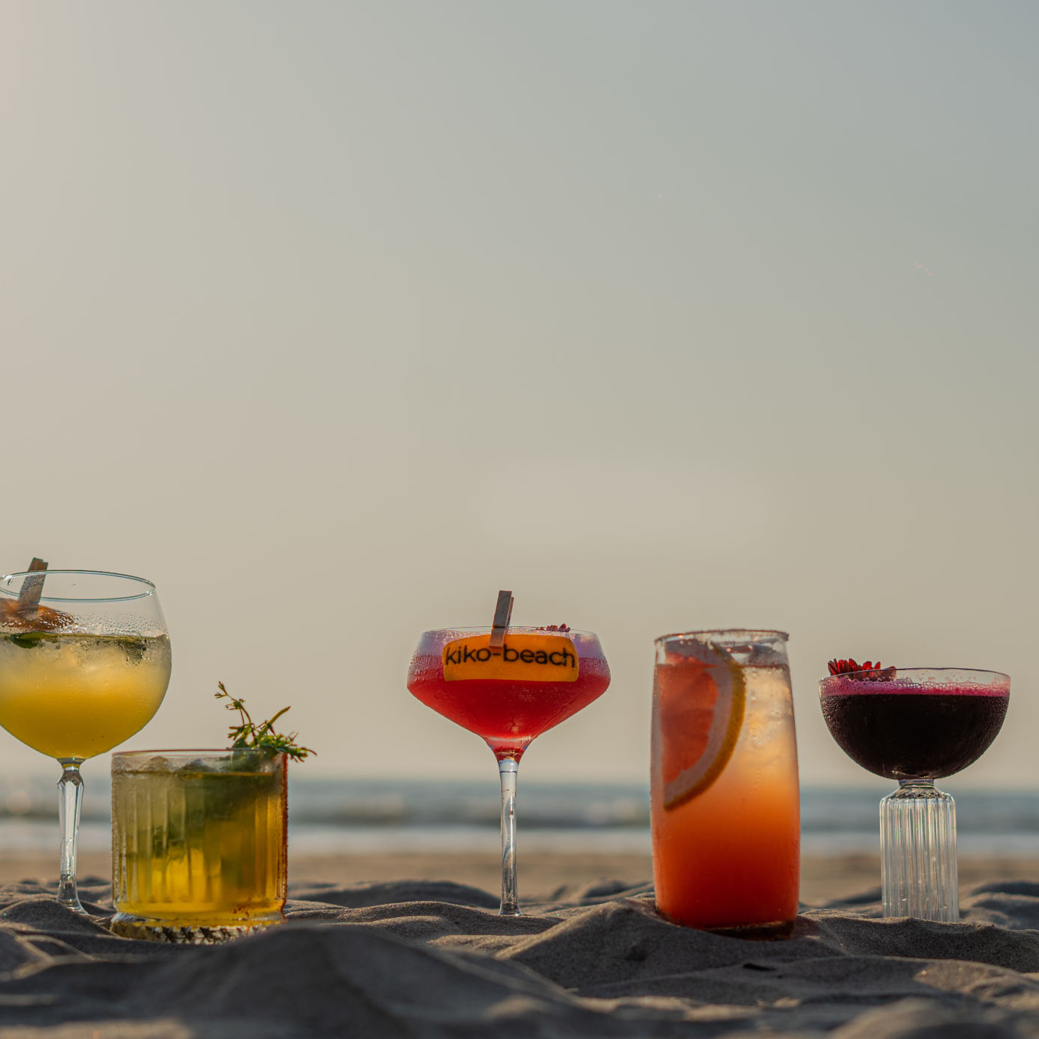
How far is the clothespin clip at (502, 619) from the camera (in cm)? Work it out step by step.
Endpoints: (507, 590), (495, 648)
Real span ~ 14.6 cm
Apparent span = sqrt((507 - 495)**2 + (648 - 590)**2) = 59 px
Focal length ~ 1320 px
Depth = focal length * real span / apparent span = 1320 * 14.6 / 59 = 326.6 cm
